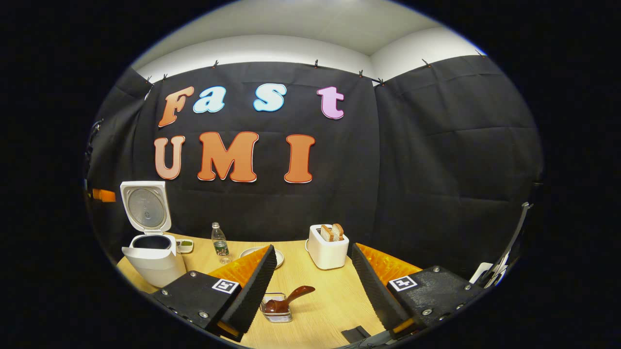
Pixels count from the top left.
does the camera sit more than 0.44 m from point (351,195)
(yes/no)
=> Yes
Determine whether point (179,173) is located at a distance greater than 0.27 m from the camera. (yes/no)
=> Yes
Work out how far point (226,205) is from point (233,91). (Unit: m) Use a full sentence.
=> distance from point (226,205) to point (233,91) is roughly 0.781 m
